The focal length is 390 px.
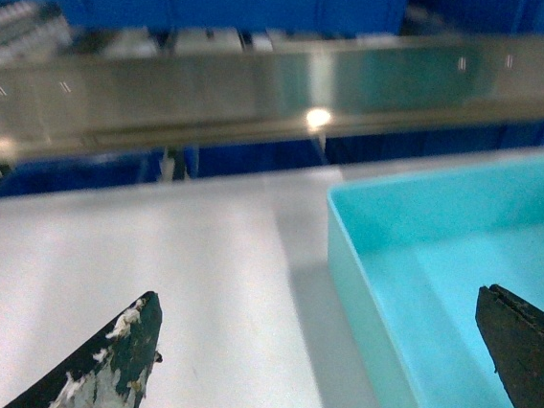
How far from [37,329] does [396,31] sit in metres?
0.57

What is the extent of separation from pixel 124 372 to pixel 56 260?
0.40 meters

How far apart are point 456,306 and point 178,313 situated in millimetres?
268

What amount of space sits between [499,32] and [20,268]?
23.72 inches

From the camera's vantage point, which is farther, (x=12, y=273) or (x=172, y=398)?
(x=12, y=273)

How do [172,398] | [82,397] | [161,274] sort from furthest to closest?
[161,274] → [172,398] → [82,397]

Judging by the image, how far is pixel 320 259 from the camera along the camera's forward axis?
414 mm

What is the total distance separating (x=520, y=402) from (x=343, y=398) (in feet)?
0.81

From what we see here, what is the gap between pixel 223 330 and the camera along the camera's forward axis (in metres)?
0.36

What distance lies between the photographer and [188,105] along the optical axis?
1.342ft

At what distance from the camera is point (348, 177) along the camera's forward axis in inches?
20.23

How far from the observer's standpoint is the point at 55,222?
18.42 inches

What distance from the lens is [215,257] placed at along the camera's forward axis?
42.2 cm

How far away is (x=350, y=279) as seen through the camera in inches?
12.67

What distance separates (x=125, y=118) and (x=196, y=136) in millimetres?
73

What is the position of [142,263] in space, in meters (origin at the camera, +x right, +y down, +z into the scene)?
(-0.139, 0.064, 0.419)

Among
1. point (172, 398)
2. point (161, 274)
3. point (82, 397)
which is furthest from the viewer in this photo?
point (161, 274)

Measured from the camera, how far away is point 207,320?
36.5cm

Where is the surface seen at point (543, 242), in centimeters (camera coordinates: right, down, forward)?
(30.8, 4.4, 42.5)

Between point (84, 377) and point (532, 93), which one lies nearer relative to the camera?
point (84, 377)

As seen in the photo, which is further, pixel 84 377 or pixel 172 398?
pixel 172 398

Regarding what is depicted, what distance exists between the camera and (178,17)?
51.4 centimetres

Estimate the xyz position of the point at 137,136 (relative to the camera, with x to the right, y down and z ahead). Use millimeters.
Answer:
(-143, -72, 422)
